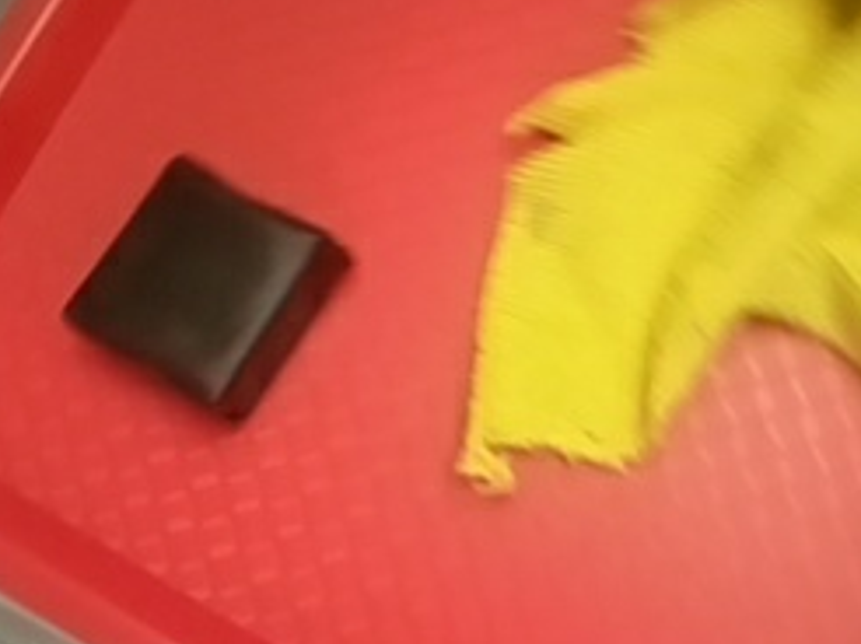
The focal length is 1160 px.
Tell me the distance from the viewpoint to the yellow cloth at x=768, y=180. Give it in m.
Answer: 0.244 m
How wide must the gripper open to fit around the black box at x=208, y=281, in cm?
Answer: 4.3 cm
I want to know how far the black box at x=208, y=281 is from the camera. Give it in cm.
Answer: 24.1 cm
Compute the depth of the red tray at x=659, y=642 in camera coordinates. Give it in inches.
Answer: 9.9 in
